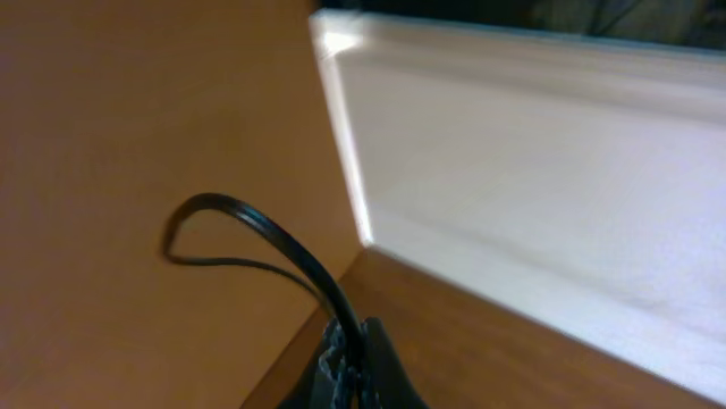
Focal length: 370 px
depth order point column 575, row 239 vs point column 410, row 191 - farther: Point column 410, row 191.
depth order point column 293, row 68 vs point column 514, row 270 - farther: Point column 514, row 270.
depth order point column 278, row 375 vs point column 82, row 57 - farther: Point column 278, row 375.
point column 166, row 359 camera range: 38cm.
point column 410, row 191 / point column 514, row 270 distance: 19cm.
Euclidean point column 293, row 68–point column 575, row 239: 38cm.
